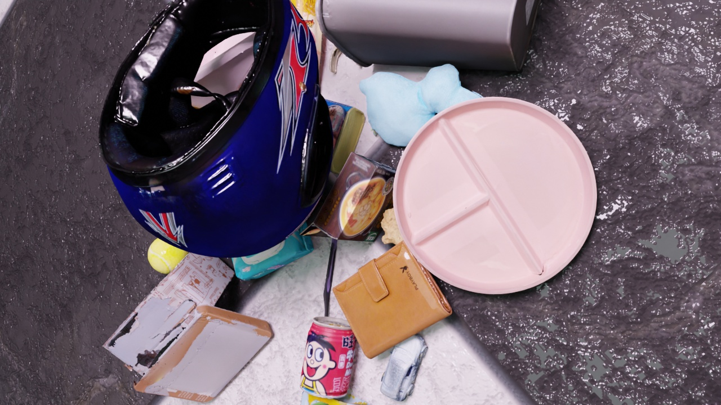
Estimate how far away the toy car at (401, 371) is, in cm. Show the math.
Endpoints: (416, 334), (393, 399)
Actual span ≈ 8.9 cm
Apparent span = sqrt((416 - 393)^2 + (399 - 334)^2) = 69 px
Focal length ≈ 520 px
Depth = focal length * actual span / apparent span = 520 * 8.9 / 69 = 67.1 cm
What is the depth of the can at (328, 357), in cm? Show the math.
Endpoints: (335, 318), (322, 397)
Actual span ≈ 10.8 cm
Apparent span = sqrt((335 - 322)^2 + (397 - 318)^2) = 80 px
Depth = focal length * actual span / apparent span = 520 * 10.8 / 80 = 70.2 cm
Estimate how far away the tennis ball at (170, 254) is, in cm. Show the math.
Endpoints: (148, 248), (179, 262)
Actual span ≈ 5.7 cm
Apparent span = sqrt((179 - 148)^2 + (262 - 248)^2) = 34 px
Depth = focal length * actual span / apparent span = 520 * 5.7 / 34 = 87.2 cm
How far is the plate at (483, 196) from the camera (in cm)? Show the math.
Endpoints: (393, 196), (597, 196)
Actual span ≈ 24.1 cm
Apparent span = 597 - 393 = 204 px
Depth = focal length * actual span / apparent span = 520 * 24.1 / 204 = 61.4 cm
